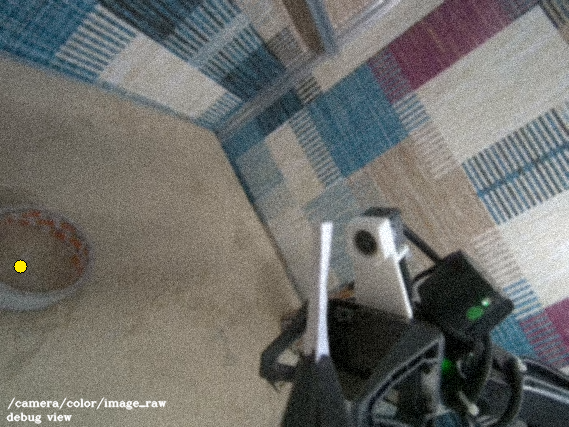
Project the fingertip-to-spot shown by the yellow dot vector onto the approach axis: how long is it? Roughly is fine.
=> 0.16 m.
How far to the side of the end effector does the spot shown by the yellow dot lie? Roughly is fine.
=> Left by 0.27 m.
